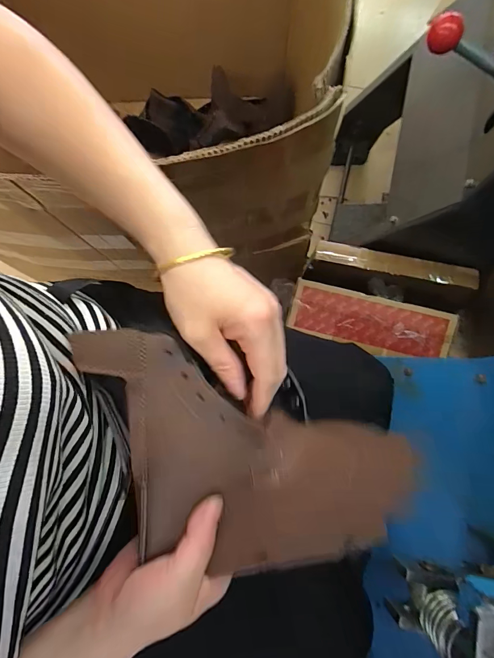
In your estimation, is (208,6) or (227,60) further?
(227,60)

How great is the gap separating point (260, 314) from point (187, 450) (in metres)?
0.110

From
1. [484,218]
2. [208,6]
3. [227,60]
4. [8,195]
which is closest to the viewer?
[8,195]

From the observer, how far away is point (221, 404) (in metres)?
0.248

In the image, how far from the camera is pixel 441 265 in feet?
2.367

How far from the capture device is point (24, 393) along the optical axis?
157 mm

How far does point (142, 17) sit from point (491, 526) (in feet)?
4.231

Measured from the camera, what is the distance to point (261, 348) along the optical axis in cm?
23.7

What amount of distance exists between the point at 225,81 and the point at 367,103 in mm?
435

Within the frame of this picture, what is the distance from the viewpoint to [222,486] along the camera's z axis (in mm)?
246

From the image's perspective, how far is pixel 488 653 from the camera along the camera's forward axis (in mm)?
202

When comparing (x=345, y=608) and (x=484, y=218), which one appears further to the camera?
(x=484, y=218)

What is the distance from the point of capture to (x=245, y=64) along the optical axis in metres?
1.039

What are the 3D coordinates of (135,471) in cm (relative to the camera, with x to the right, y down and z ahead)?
(-7.8, 10.0, 24.8)

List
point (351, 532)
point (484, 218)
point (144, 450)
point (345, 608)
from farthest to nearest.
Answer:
1. point (484, 218)
2. point (345, 608)
3. point (144, 450)
4. point (351, 532)

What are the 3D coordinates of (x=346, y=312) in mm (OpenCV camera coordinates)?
(203, -33, 718)

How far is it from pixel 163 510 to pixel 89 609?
8.2cm

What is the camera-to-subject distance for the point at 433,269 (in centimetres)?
71.9

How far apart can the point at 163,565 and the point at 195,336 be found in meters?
0.150

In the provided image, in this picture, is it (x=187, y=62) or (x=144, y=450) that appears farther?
(x=187, y=62)

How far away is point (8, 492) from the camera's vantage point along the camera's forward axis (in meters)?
0.153

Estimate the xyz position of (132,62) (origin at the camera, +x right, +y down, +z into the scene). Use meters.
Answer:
(-0.327, -0.759, 0.997)

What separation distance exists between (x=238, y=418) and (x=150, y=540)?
10.0cm
